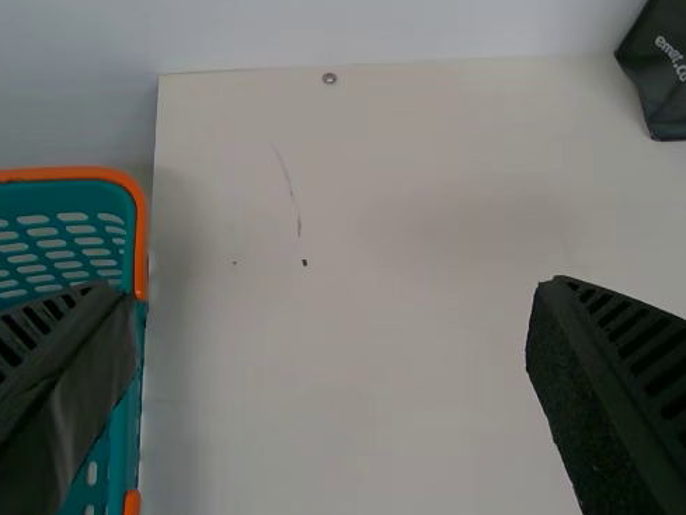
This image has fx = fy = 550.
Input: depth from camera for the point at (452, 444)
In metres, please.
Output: approximately 0.40 m
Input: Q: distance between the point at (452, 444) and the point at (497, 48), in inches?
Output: approximately 16 in
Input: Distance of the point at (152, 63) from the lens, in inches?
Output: approximately 21 in
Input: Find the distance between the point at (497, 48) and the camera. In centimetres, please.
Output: approximately 56 cm
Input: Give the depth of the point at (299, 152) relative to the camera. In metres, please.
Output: approximately 0.51 m
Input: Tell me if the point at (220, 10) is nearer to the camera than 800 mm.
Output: yes
